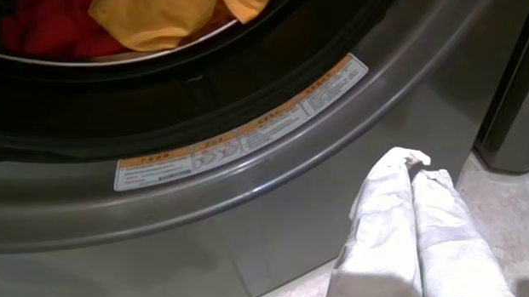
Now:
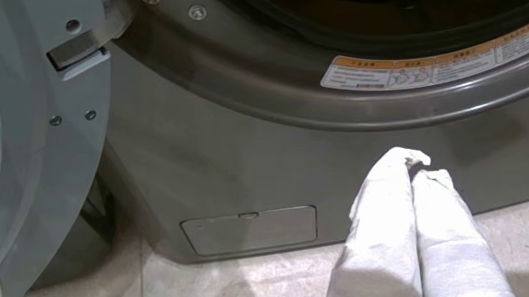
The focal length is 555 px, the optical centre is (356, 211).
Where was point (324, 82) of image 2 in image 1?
[118, 186]
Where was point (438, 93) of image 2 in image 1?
[254, 161]
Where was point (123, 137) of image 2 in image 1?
out of view
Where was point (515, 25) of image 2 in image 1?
[315, 74]
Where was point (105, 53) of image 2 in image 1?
out of view
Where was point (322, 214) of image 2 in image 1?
out of view
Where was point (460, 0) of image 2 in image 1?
[251, 59]
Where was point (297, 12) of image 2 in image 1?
[46, 132]
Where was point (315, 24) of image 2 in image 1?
[74, 138]
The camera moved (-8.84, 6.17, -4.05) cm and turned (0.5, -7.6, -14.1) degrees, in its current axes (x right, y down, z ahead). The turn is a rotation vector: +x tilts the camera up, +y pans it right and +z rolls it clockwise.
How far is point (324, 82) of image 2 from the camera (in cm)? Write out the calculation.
Same point in image 1: (118, 186)
Lens distortion: small
Corrected for the turn = (118, 186) rotated by (-0.5, 7.6, 14.1) degrees = (212, 146)
Disparity in x = 212 − 324 = -112 px
Pixels from centre = 212 − 356 = -144 px
Depth = (focal length × move right − pixels from centre × move ahead) ÷ disparity = (555 × (-8.84) − (-144) × (-4.05)) ÷ (-112) = (-4906.2 − 583.2) ÷ (-112) = -5489.4 ÷ (-112) = 49.0 cm
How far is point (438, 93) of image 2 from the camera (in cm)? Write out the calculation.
Same point in image 1: (254, 161)
Lens distortion: small
Corrected for the turn = (254, 161) rotated by (-0.5, 7.6, 14.1) degrees = (342, 152)
Disparity in x = 342 − 438 = -96 px
Pixels from centre = 342 − 356 = -14 px
Depth = (focal length × move right − pixels from centre × move ahead) ÷ disparity = (555 × (-8.84) − (-14) × (-4.05)) ÷ (-96) = (-4906.2 − 56.7) ÷ (-96) = -4962.9 ÷ (-96) = 51.7 cm
